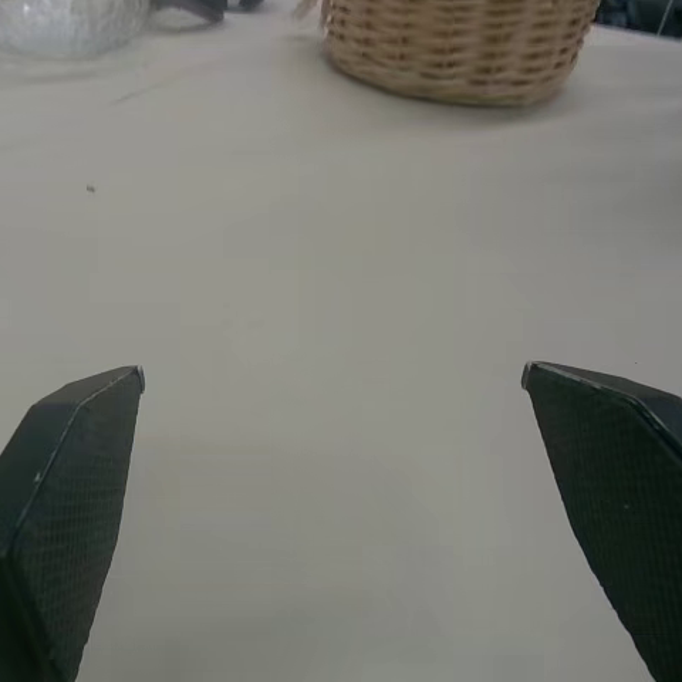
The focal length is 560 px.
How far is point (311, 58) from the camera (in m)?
0.472
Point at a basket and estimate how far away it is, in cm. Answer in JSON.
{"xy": [506, 53], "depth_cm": 37.2}
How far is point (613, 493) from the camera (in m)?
0.077
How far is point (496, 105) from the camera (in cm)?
42.0
